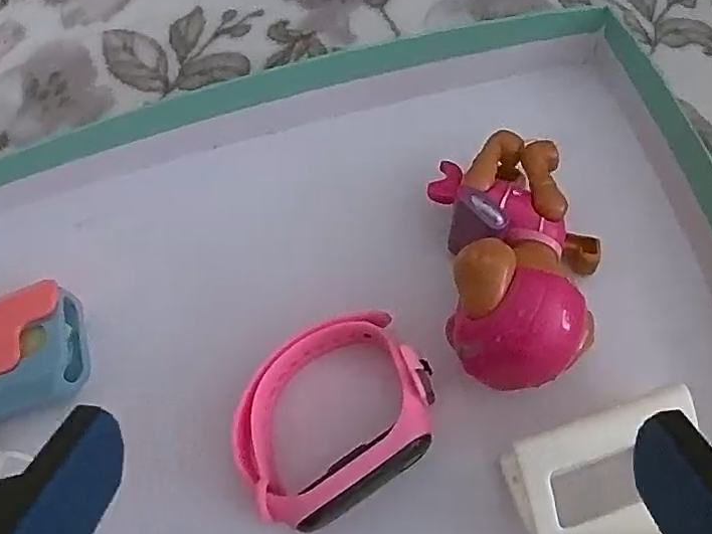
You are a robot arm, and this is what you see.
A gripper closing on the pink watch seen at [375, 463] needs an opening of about 6.0 centimeters.
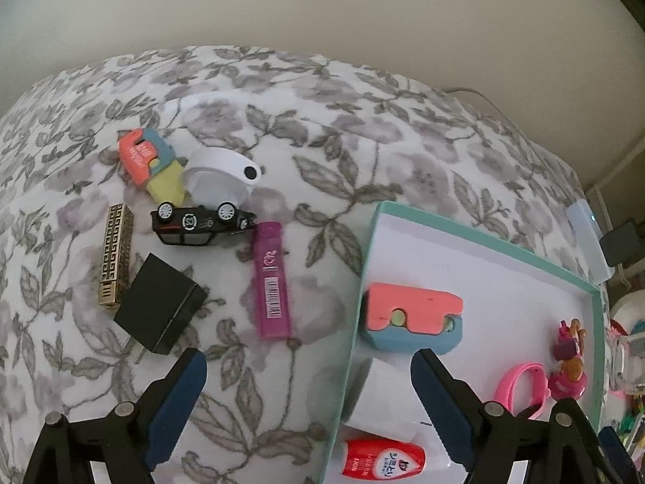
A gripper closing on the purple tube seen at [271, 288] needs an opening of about 2.0 centimeters.
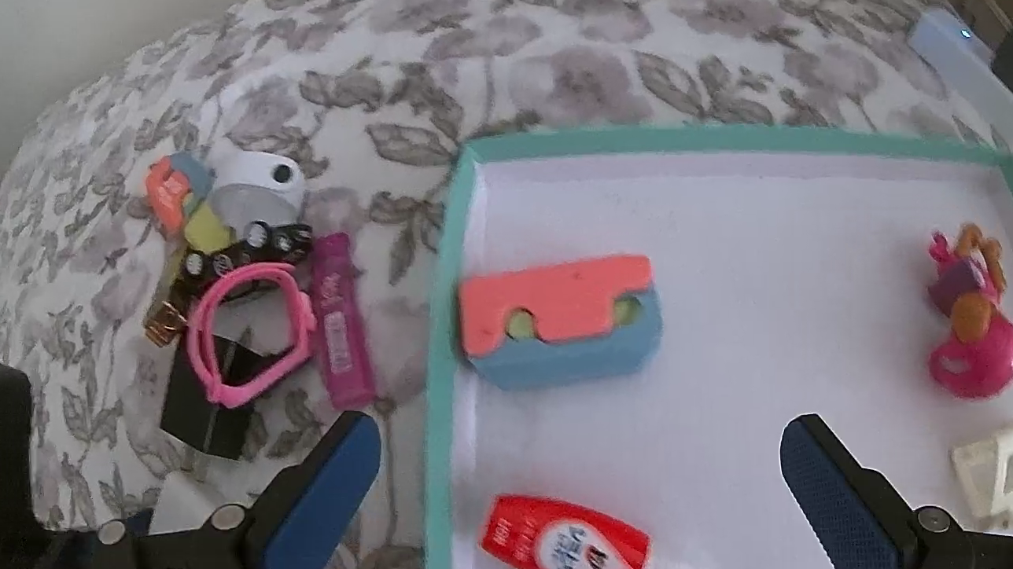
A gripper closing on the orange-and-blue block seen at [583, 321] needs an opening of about 4.2 centimeters.
